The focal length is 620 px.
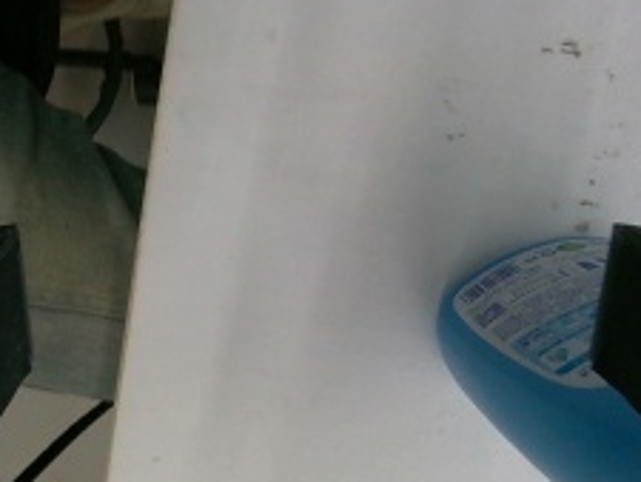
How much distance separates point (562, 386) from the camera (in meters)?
0.178

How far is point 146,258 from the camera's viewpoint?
0.261 meters

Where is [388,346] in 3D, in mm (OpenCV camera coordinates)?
(29, 46, 278)

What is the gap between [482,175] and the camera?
27.0cm

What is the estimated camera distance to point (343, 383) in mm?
279

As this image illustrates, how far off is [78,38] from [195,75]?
2.029 ft

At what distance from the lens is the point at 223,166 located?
25.9 centimetres

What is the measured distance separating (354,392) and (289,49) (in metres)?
0.150

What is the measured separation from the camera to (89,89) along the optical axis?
0.841 meters

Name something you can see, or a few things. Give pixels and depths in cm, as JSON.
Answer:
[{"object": "blue bottle", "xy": [562, 372], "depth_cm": 18.3}]

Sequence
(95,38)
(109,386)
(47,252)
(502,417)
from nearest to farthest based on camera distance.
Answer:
(502,417) < (47,252) < (109,386) < (95,38)

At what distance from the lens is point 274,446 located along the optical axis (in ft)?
0.918

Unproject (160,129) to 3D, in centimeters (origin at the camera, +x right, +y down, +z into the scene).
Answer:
(-6.8, -4.7, 25.4)

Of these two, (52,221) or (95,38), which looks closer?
(52,221)

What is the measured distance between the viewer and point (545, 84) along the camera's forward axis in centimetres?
26.7

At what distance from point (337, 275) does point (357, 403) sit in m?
0.059

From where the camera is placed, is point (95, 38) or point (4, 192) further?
point (95, 38)

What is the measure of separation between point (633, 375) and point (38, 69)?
0.483 metres
